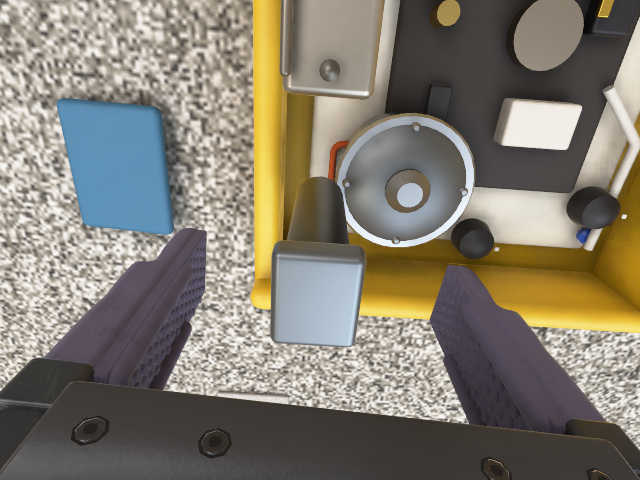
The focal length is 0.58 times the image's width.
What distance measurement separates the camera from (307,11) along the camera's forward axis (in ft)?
0.673

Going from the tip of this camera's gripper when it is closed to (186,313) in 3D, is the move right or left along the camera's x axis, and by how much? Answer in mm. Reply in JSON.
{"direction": "left", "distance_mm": 47}

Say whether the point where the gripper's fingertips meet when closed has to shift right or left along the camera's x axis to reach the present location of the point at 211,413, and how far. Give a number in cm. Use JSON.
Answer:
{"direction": "left", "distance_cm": 1.9}

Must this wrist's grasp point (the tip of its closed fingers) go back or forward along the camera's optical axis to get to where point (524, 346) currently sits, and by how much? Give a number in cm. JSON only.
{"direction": "back", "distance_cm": 4.7}

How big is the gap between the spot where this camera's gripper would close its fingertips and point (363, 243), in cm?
24.6

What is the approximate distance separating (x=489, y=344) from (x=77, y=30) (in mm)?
408

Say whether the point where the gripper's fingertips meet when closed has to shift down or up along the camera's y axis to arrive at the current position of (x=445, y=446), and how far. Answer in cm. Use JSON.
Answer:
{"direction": "down", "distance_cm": 1.8}

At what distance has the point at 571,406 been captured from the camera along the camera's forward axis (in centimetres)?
8.7

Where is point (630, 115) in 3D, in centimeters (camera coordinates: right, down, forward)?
(26.5, -10.6, 32.2)

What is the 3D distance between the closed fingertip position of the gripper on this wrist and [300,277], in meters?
0.011

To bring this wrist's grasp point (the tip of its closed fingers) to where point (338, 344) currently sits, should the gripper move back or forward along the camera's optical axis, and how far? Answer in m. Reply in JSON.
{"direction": "forward", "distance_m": 0.021}

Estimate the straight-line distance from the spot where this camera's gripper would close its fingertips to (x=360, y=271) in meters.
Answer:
0.016

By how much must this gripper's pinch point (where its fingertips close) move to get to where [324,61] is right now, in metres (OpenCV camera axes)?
(0.001, -0.116, 0.059)

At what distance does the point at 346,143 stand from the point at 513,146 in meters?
0.143

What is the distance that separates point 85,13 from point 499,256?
45.5 cm

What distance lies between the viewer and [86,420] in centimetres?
5.5

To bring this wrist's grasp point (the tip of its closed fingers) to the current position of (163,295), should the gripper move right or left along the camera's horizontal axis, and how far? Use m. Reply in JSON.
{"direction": "left", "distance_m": 0.044}

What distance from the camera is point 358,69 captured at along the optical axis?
0.217m

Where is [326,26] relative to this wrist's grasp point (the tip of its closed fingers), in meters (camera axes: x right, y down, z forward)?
(0.002, -0.133, 0.055)

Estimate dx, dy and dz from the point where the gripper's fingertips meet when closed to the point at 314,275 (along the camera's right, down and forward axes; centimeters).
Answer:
(-0.4, -0.1, 0.4)
